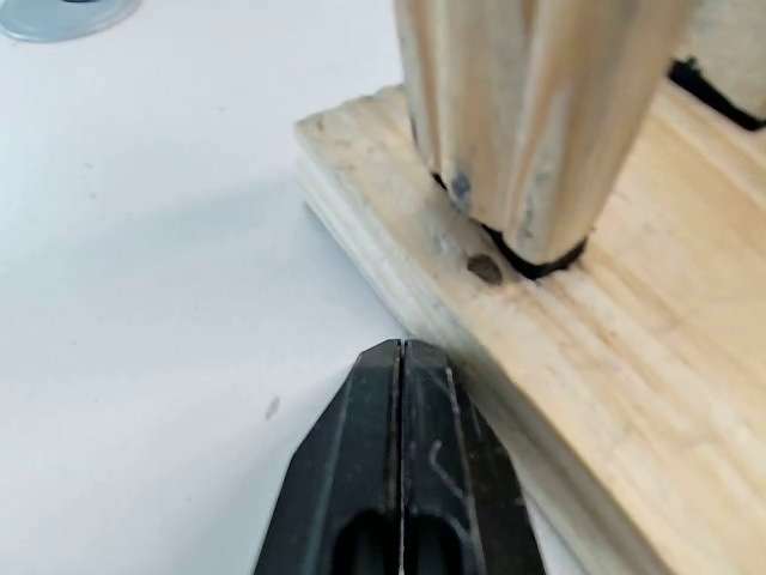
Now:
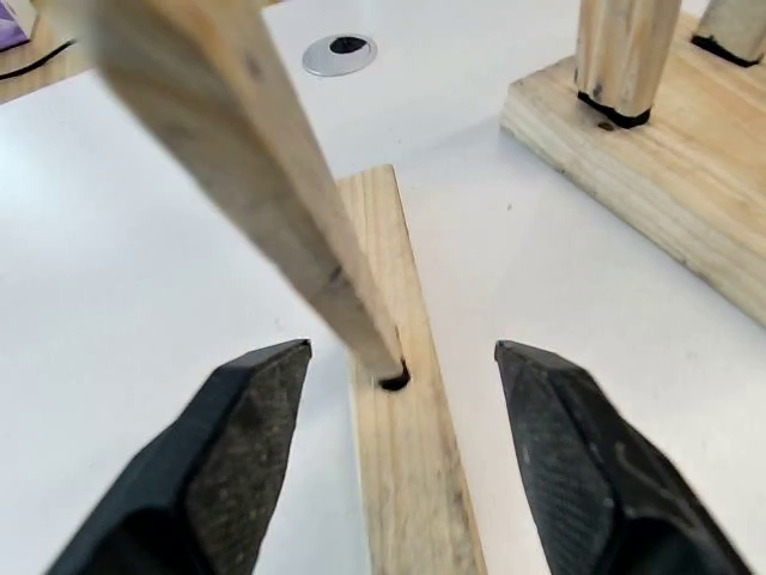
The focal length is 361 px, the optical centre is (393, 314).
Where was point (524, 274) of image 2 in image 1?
out of view
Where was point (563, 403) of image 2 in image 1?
on the gripper
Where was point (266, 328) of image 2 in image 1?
out of view
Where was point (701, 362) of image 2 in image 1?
out of view
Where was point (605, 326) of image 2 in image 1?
out of view
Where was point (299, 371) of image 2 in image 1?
on the gripper
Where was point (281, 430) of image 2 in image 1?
on the gripper
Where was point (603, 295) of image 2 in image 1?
out of view
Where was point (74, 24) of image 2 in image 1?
out of view
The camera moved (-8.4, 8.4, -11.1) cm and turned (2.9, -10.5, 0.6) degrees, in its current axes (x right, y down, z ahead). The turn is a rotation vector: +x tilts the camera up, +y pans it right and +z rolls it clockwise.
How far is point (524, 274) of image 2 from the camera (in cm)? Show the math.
In image 1: out of view, so can't triangulate
Estimated depth ≈ 17.7 cm
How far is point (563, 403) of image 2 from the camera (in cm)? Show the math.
In image 1: it moves with the camera, so can't triangulate
Estimated depth ≈ 6.4 cm
